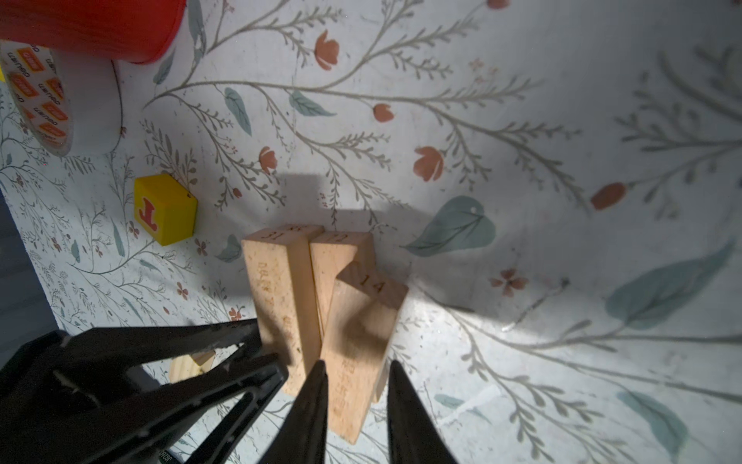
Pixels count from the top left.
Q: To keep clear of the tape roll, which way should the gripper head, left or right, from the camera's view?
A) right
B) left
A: A
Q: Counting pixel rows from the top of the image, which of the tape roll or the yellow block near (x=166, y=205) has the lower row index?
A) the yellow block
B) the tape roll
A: B
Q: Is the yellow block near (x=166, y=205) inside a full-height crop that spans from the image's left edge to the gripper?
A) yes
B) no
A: A
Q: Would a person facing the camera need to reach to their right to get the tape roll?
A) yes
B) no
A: A
